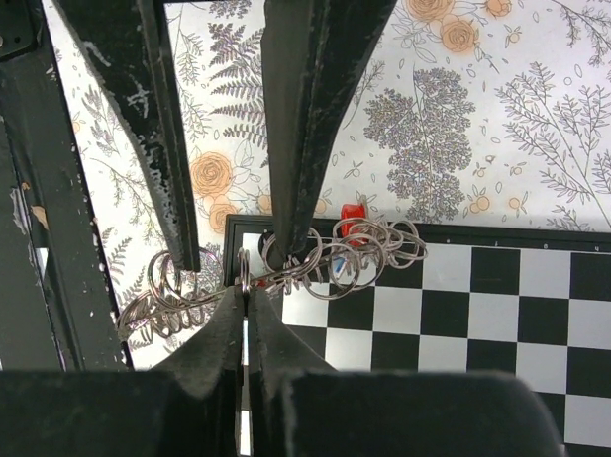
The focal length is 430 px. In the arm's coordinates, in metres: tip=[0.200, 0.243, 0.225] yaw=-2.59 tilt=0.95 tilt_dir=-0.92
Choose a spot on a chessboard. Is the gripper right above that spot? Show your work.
Chessboard: at (520, 301)
Spot straight below the gripper: (284, 279)
Gap right in the image ≈ 0.180 m
Gap up in the image ≈ -0.016 m
Image right, in the arm's axes = (cos(yaw), sin(yaw)) = (cos(-2.59), sin(-2.59)) = (-0.852, -0.524)
Image up, in the arm's axes = (-sin(yaw), cos(yaw)) = (0.524, -0.852)
Move = gap right × image right + gap up × image up = 0.180 × (-0.852, -0.524) + (-0.016) × (0.524, -0.852) = (-0.162, -0.081) m
New position = tip + move = (0.200, 0.243) + (-0.162, -0.081) = (0.038, 0.162) m
Length of the move = √((-0.162)² + (-0.081)²) = 0.181 m
Lined up (within 0.02 m)? 0.181 ≥ 0.02, so no
